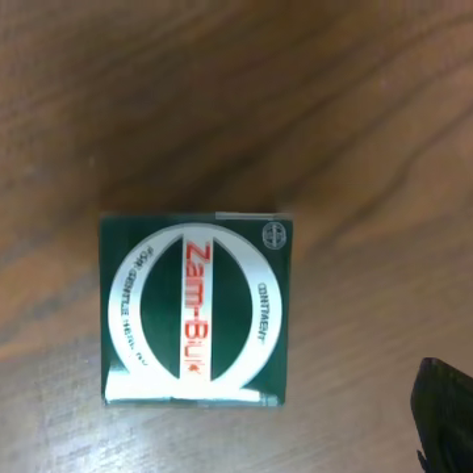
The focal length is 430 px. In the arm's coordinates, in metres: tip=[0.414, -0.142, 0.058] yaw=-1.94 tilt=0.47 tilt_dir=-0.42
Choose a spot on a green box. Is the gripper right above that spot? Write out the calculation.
Green box: pixel (195, 309)
Spot straight below the gripper: (198, 348)
Gap right in the image ≈ -0.002 m
Gap up in the image ≈ 0.012 m
Image right, in the arm's axes = (cos(yaw), sin(yaw)) = (cos(-1.94), sin(-1.94)) = (-0.361, -0.933)
Image up, in the arm's axes = (-sin(yaw), cos(yaw)) = (0.933, -0.361)
Move = gap right × image right + gap up × image up = -0.002 × (-0.361, -0.933) + 0.012 × (0.933, -0.361) = (0.012, -0.002) m
New position = tip + move = (0.414, -0.142) + (0.012, -0.002) = (0.426, -0.144) m
Distance to move = √(0.012² + (-0.002)²) = 0.012 m
Lined up (within 0.02 m)? 0.012 < 0.02, so yes
